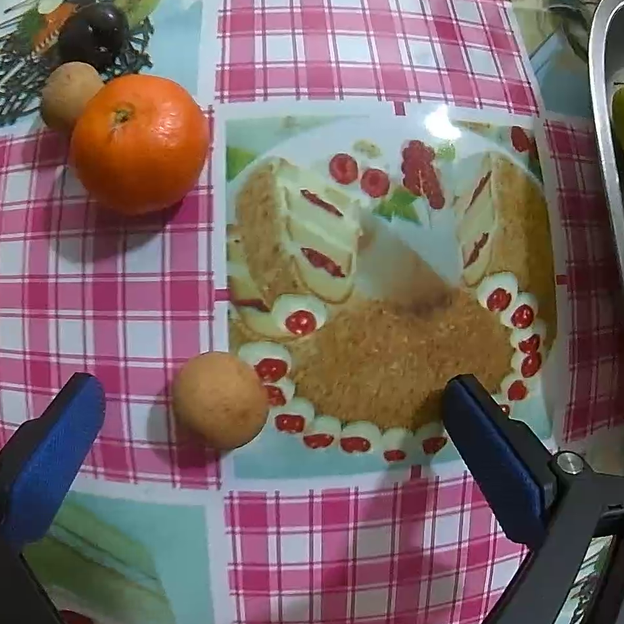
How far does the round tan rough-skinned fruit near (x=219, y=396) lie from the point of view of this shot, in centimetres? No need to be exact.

9 centimetres

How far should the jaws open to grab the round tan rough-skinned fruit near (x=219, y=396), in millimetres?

26 millimetres

